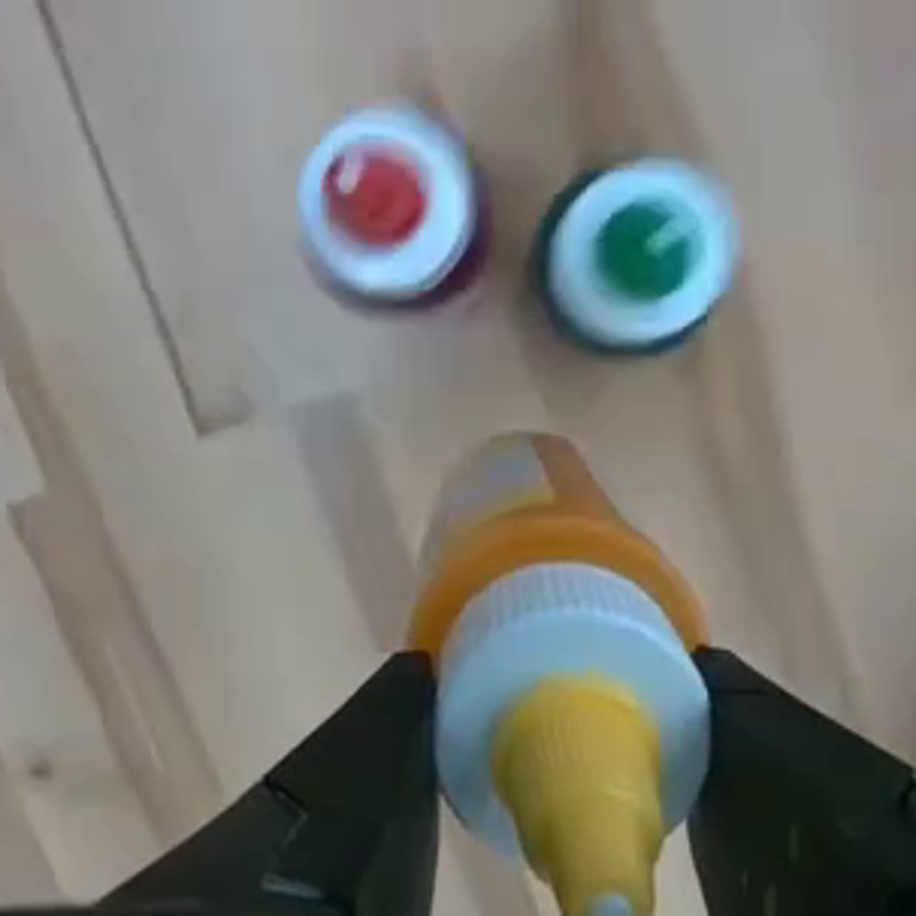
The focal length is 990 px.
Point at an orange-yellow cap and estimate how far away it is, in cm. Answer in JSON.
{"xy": [566, 711], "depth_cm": 8.7}
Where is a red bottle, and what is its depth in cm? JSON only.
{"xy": [385, 207], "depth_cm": 15.1}
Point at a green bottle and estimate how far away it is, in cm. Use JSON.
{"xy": [639, 249], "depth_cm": 15.1}
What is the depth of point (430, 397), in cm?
25.3
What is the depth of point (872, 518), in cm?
25.4
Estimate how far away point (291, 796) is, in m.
0.072
